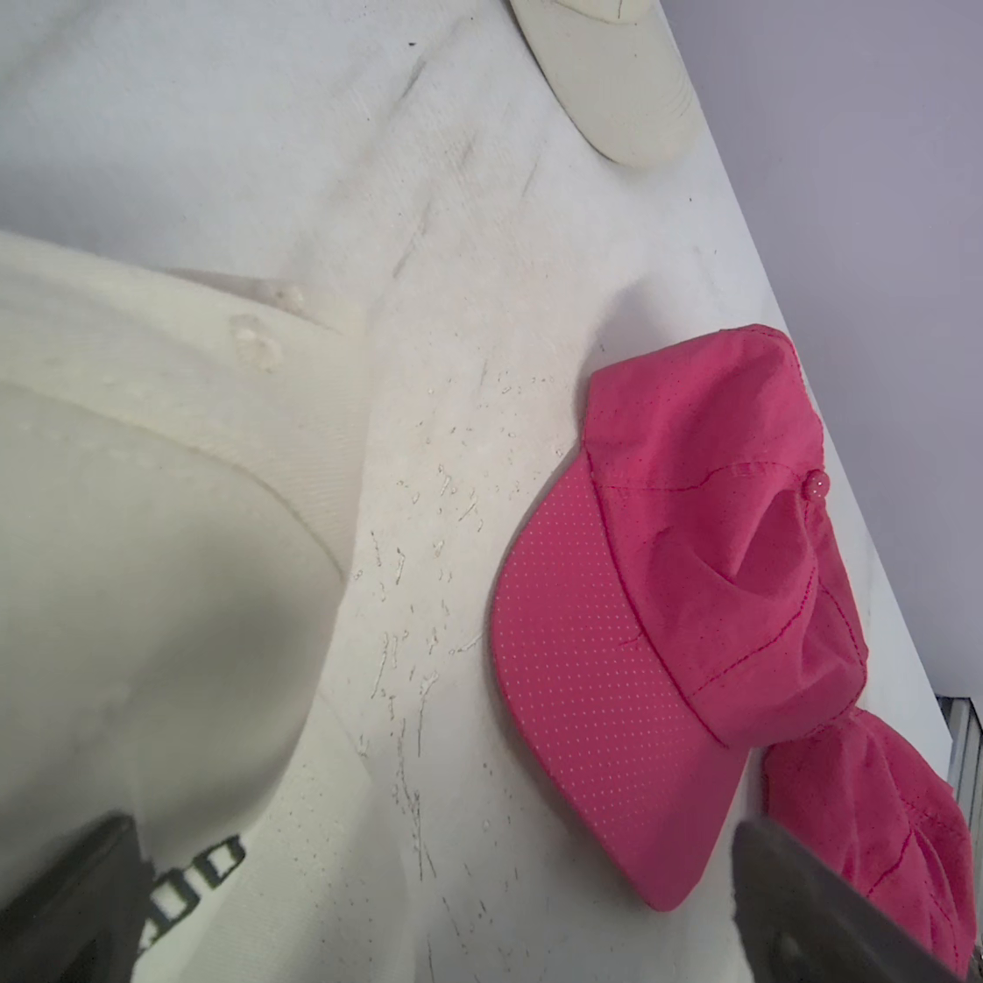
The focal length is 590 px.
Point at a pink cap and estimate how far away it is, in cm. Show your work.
Pixel: (679, 647)
Endpoints: (621, 363), (716, 840)
Size in the image = sqrt((716 - 621)**2 + (840 - 363)**2) = 486 px
Actual size ~ 22.2 cm
Depth = focal length * actual size / size in the image = 590 * 22.2 / 486 = 27.0 cm
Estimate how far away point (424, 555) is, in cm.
21.7
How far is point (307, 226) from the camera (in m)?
0.212
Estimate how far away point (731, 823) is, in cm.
30.3
